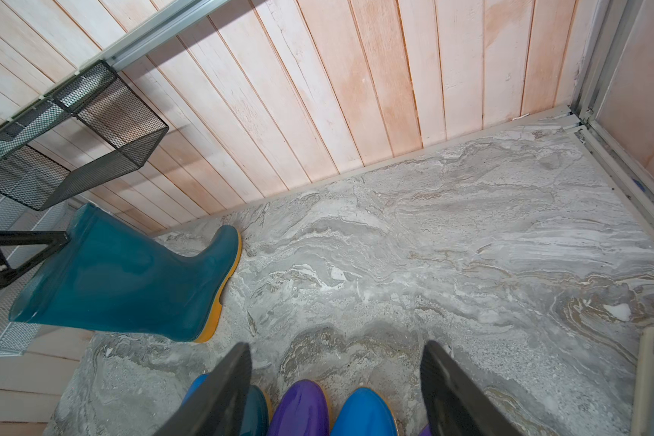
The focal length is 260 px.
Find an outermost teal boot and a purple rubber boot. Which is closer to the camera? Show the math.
Outermost teal boot: at (115, 283), depth: about 36.5 cm
Purple rubber boot: at (300, 420), depth: about 31.6 cm
Comparison: 31.6 < 36.5
Closer: purple rubber boot
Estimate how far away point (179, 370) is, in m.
0.49
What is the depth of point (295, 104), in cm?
50.4
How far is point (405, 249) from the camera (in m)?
0.43
